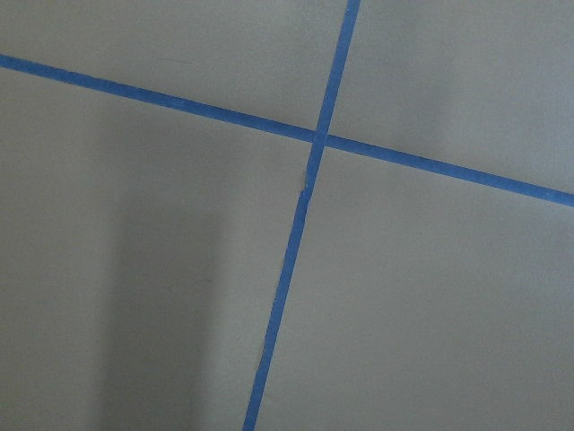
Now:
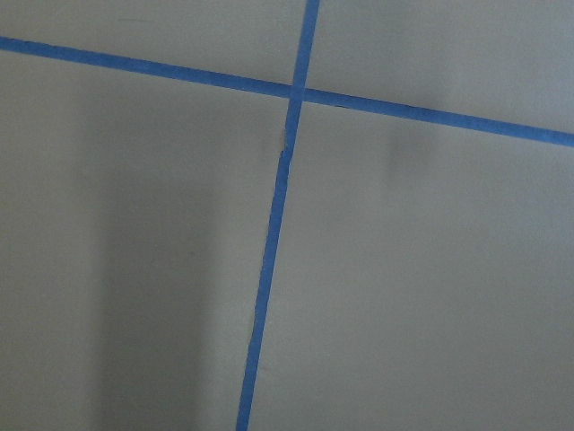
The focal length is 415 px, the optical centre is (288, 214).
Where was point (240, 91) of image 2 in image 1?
[267, 132]
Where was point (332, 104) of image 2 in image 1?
[352, 151]
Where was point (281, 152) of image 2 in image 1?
[300, 192]
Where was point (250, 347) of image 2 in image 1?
[257, 375]
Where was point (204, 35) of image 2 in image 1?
[238, 79]
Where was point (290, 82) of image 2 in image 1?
[314, 128]
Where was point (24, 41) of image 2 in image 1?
[68, 71]
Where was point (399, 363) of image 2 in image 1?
[398, 399]
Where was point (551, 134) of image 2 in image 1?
[554, 193]
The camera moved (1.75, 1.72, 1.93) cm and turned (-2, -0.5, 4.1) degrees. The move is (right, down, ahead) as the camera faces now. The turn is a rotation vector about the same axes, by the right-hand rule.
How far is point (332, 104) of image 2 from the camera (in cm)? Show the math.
Match in image 1: (352, 151)
Lens distortion: small
With the camera's turn undone = (352, 151) rotated by (2, 0.5, -4.1) degrees = (351, 131)
Parallax in y = 131 - 104 = 27 px
Pixels from centre = 131 - 214 = -83 px
Depth = (focal length × move down - pixels from centre × move ahead) / parallax = (415 × 1.72 - (-83) × 1.93) / 27 = (713.8 - (-160.19)) / 27 = 873.99 / 27 = 32.4 cm
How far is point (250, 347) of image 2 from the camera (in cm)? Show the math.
Match in image 1: (257, 375)
Lens distortion: small
With the camera's turn undone = (257, 375) rotated by (2, 0.5, -4.1) degrees = (272, 360)
Parallax in x = 272 - 250 = 22 px
Pixels from centre = 272 - 288 = -16 px
Depth = (focal length × move right - pixels from centre × move ahead) / parallax = (415 × 1.75 - (-16) × 1.93) / 22 = (726.25 - (-30.88)) / 22 = 757.13 / 22 = 34.4 cm
